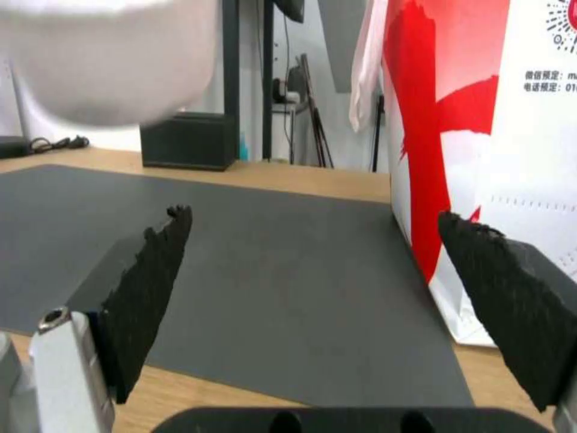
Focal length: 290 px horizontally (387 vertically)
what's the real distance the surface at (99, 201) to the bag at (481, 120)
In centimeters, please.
about 56.0 centimeters
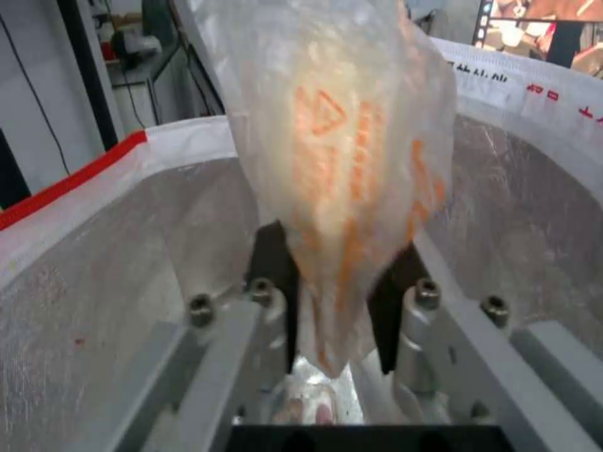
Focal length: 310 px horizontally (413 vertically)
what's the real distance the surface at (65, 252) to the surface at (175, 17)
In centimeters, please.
about 243.6 centimeters
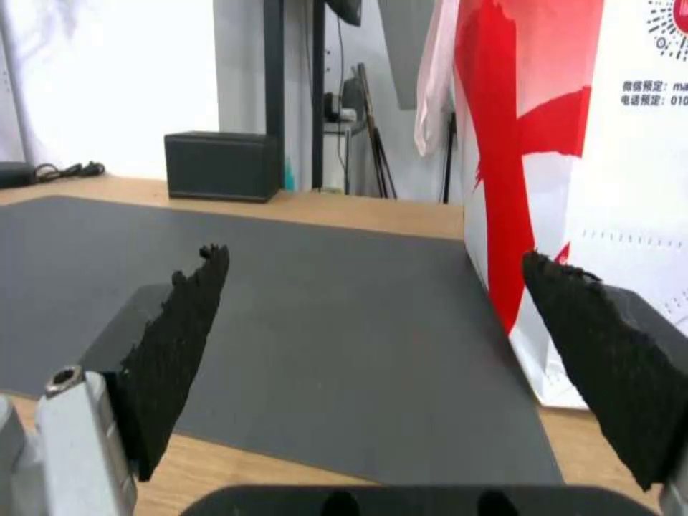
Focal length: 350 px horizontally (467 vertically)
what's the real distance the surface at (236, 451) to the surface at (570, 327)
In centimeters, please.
about 19.3 centimeters
